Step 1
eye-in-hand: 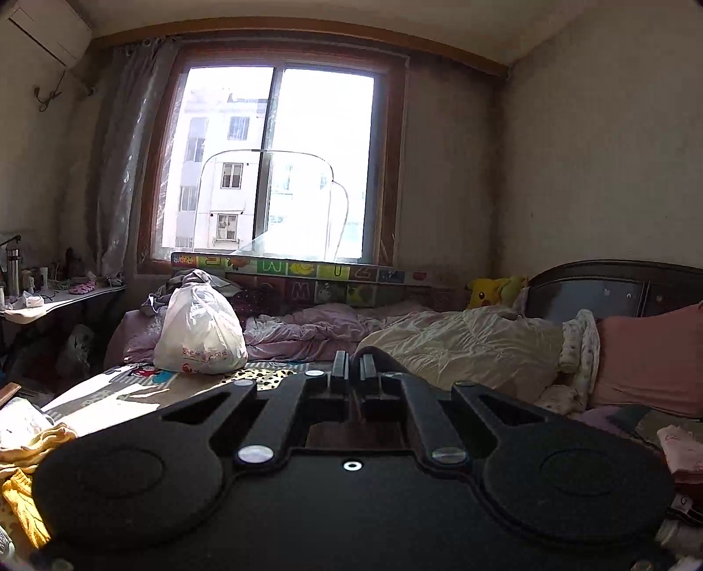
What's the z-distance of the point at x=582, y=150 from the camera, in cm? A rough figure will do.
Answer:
119
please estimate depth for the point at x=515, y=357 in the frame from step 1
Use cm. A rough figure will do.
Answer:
98
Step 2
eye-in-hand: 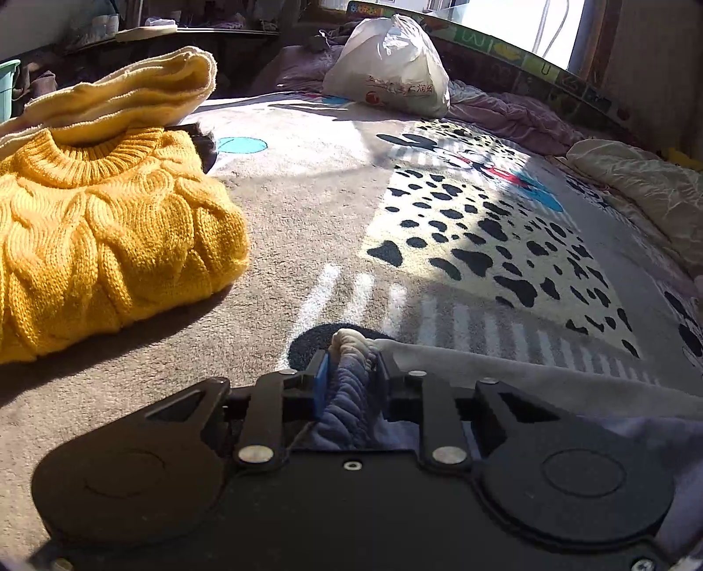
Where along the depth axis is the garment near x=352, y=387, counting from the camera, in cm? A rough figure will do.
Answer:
14
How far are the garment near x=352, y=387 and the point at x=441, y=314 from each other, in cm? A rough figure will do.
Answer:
10
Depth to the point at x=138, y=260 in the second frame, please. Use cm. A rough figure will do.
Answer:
14
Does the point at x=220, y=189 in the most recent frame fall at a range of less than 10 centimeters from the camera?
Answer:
No
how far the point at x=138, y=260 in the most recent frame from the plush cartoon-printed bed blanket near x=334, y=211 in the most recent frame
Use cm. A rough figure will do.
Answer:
19
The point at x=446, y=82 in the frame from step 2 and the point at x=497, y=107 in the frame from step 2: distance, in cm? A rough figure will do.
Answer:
26
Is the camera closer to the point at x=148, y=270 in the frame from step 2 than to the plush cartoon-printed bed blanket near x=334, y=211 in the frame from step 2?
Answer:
Yes
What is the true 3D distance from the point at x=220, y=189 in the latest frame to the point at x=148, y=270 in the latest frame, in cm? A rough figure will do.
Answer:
8
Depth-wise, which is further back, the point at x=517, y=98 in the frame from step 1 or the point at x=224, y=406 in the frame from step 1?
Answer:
point at x=517, y=98 in the frame from step 1
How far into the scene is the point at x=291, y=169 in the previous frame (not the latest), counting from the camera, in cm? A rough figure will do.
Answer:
184
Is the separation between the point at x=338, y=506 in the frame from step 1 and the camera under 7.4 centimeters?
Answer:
Yes
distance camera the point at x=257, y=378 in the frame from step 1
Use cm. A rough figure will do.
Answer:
110
